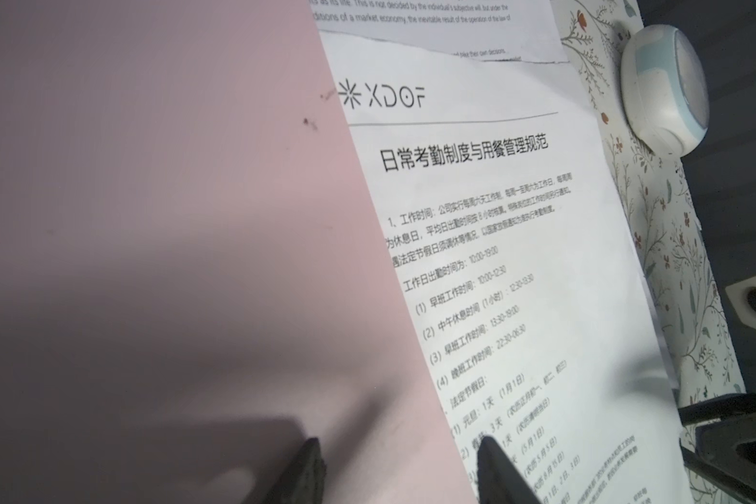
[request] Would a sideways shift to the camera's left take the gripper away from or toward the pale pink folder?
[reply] toward
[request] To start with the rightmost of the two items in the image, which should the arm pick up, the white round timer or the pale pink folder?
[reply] the white round timer
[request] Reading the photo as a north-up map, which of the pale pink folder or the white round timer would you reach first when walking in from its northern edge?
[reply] the white round timer
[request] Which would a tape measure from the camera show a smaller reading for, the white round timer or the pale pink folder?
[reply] the pale pink folder
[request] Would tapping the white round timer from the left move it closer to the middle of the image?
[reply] no
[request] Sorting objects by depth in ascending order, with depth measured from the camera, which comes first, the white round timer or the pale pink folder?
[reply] the pale pink folder
